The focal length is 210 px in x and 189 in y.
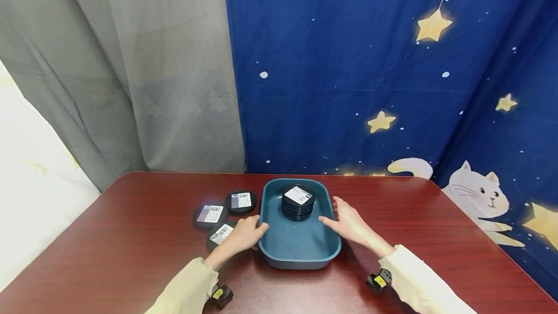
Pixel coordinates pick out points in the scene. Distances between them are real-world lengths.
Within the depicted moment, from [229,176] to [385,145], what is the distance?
49.0 centimetres

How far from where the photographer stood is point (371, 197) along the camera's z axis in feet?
1.982

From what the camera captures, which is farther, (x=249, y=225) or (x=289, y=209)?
(x=289, y=209)

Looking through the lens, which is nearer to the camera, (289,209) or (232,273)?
(232,273)

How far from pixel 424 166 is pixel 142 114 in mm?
842

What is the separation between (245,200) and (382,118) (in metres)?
0.441

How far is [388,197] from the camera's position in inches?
24.04

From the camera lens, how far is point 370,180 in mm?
676

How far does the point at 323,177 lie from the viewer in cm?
67.4

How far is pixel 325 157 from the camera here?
24.75 inches

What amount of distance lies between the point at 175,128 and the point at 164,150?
9.9 centimetres

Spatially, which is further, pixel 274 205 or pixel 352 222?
pixel 274 205

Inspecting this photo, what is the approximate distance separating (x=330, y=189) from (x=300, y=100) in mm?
309

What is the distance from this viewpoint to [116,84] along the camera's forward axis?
57.1 cm

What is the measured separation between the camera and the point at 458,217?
21.63 inches

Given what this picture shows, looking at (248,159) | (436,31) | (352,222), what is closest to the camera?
(352,222)

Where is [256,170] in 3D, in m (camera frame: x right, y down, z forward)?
(-0.087, 0.050, 0.655)

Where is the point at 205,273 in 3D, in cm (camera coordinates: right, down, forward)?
(-11.9, 19.7, 31.2)

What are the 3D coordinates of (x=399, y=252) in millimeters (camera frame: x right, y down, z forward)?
(184, 170, 329)

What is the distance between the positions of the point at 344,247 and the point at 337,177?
27.1cm

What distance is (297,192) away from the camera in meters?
0.506

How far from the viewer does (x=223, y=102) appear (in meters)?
0.504

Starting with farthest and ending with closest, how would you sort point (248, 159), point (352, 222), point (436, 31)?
1. point (248, 159)
2. point (436, 31)
3. point (352, 222)
